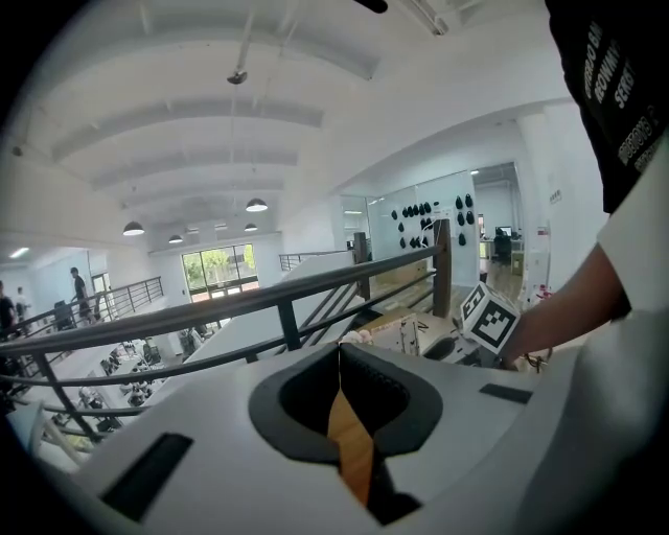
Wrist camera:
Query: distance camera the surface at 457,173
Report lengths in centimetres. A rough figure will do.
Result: Roughly 244 cm
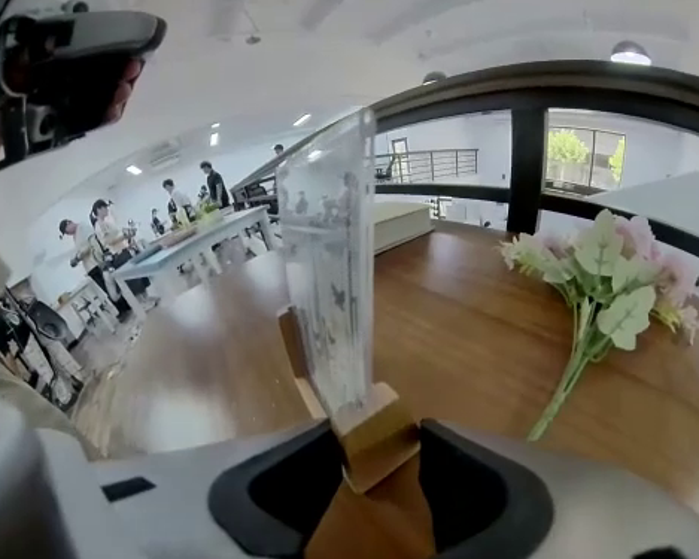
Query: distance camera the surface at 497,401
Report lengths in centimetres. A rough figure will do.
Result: Roughly 11 cm
